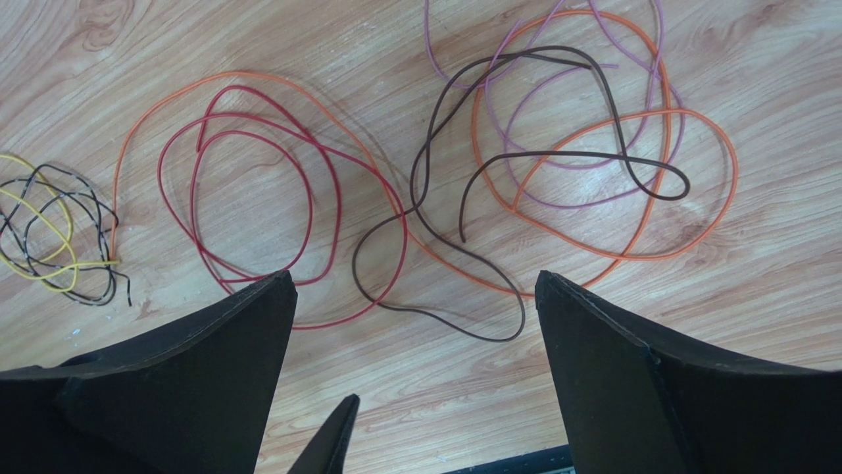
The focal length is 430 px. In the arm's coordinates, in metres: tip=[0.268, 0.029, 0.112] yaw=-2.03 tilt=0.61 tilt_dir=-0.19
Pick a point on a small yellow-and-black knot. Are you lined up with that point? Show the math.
Small yellow-and-black knot: at (49, 232)
Where the gripper would land, going straight down: (447, 215)
Offset right in the image ≈ -0.285 m
Offset up in the image ≈ -0.024 m
Image right, in the arm's axes = (cos(yaw), sin(yaw)) = (cos(-2.03), sin(-2.03)) = (-0.443, -0.896)
Image up, in the arm's axes = (-sin(yaw), cos(yaw)) = (0.896, -0.443)
Move = offset right × image right + offset up × image up = -0.285 × (-0.443, -0.896) + (-0.024) × (0.896, -0.443) = (0.105, 0.266) m
Target = tip + move = (0.268, 0.029) + (0.105, 0.266) = (0.373, 0.295) m
Length of the move = √(0.105² + 0.266²) = 0.286 m
Lined up (within 0.02 m)? 0.286 ≥ 0.02, so no
